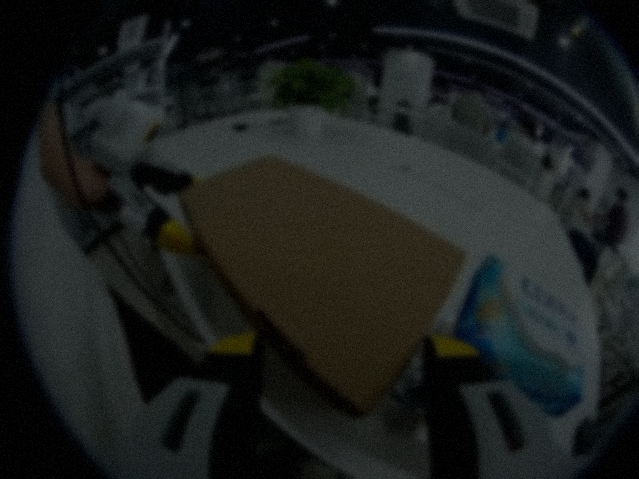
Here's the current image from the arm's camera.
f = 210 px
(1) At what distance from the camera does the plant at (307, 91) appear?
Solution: about 24.3 inches
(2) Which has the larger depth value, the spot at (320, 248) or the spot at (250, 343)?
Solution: the spot at (320, 248)
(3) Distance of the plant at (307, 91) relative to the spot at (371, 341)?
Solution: about 31.6 inches
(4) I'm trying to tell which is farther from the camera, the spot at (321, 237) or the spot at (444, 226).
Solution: the spot at (444, 226)
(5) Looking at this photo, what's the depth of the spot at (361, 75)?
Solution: about 183.8 inches
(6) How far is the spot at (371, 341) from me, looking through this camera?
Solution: about 3.9 inches
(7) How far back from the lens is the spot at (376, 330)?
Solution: about 4.1 inches
